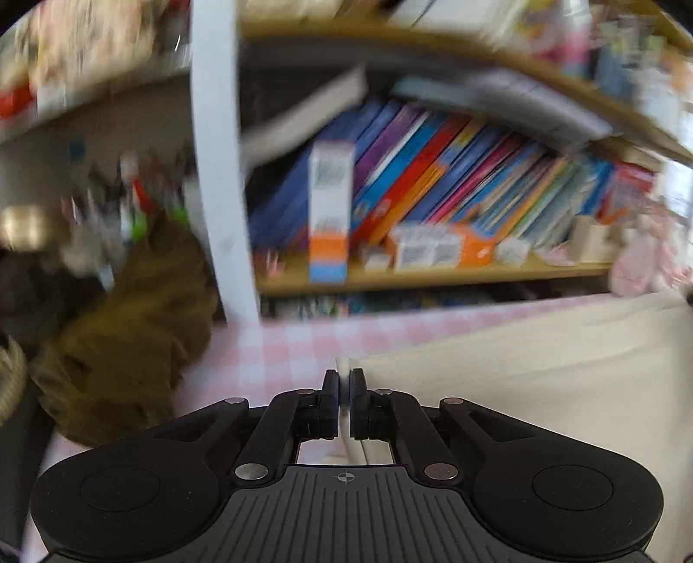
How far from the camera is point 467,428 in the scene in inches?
3.00

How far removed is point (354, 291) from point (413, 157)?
188mm

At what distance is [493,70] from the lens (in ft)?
0.92

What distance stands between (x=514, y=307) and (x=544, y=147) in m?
0.27

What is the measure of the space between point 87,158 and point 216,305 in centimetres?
47.6

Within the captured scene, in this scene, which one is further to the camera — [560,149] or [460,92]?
[560,149]

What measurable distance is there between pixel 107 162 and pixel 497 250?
2.164 ft

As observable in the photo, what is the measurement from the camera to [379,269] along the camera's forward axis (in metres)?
0.39

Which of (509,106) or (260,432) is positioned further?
(509,106)

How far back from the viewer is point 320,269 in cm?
36.3

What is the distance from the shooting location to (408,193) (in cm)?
40.4

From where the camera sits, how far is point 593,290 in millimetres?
442

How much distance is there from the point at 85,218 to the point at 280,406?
20.12 inches

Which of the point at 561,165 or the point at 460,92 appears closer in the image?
the point at 460,92

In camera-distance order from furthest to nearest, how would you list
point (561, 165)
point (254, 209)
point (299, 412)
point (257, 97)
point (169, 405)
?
point (561, 165) → point (254, 209) → point (257, 97) → point (169, 405) → point (299, 412)

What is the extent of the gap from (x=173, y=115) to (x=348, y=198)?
1.281 feet

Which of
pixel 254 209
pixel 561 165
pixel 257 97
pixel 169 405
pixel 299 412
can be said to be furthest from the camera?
pixel 561 165

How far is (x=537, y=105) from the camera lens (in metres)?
0.31

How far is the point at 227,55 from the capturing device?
8.51 inches

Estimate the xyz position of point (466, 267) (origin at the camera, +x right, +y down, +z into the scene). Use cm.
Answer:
(15.3, -4.1, 40.1)

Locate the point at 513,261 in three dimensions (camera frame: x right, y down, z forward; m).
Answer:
(0.233, -0.054, 0.415)

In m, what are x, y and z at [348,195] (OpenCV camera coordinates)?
(0.000, -0.109, 0.329)

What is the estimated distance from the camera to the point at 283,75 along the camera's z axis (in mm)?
296
